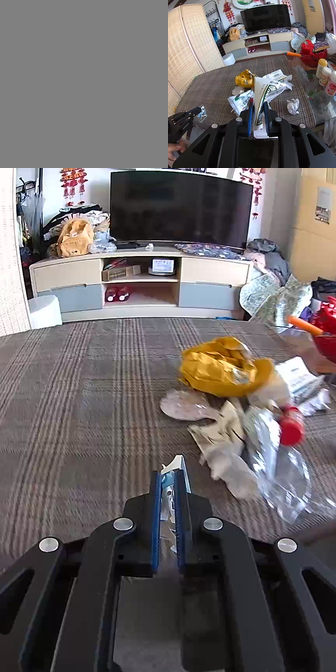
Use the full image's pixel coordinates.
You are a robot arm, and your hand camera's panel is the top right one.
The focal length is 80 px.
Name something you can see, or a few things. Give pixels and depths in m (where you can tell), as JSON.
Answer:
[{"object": "red basket", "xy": [313, 56], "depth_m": 0.303}, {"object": "crumpled paper ball", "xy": [293, 106], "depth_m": 0.225}, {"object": "pack", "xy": [201, 113]}, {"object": "crumpled yellow bag", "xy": [244, 78], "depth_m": 0.352}]

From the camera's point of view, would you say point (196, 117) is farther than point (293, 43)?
No

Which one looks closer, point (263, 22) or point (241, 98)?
point (241, 98)

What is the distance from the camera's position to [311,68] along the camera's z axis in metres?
0.381

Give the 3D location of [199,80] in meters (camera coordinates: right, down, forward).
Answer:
(-0.535, -0.040, 0.686)

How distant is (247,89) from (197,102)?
36.0 centimetres

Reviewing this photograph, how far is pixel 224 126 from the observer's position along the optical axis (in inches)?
2.83

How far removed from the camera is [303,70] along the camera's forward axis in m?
0.509

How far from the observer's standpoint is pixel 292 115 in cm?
23.4

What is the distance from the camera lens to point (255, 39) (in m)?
1.518

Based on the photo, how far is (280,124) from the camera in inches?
2.55

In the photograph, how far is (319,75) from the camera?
29.6 cm

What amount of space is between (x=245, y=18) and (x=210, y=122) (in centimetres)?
198.1

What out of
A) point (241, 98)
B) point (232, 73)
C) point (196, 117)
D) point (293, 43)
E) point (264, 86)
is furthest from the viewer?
point (293, 43)

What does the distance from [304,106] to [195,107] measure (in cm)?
37.6

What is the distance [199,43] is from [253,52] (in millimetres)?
1122

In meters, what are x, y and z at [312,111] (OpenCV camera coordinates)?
(0.212, 0.097, 0.210)

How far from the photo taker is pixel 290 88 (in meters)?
0.316
